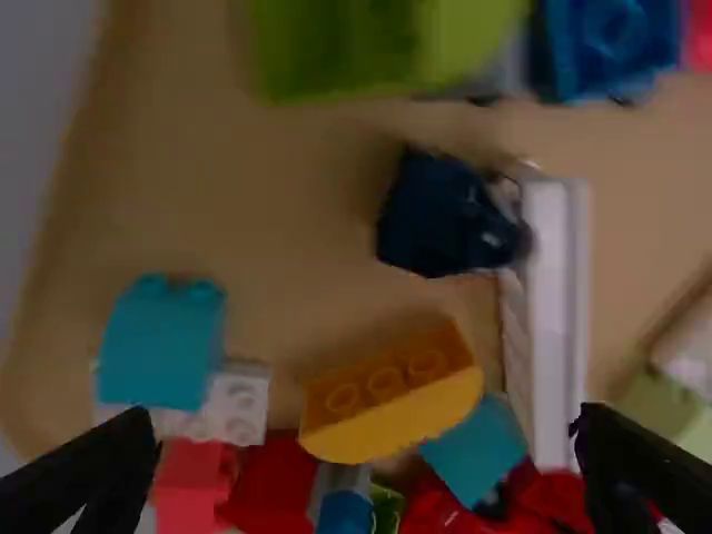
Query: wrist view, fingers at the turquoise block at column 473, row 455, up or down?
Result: Camera frame says down.
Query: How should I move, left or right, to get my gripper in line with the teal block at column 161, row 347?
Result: The answer is left.
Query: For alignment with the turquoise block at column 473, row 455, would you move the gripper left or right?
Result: I'd say right.
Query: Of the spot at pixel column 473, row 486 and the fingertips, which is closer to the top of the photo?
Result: The fingertips are nearer the top of the photo than the spot at pixel column 473, row 486.
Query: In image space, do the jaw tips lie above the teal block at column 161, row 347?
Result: No.
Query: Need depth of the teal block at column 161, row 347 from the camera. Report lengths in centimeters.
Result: The teal block at column 161, row 347 sits about 13.8 cm away.
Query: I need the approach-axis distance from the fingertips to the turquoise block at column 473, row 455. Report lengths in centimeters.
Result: Still 4.4 cm.
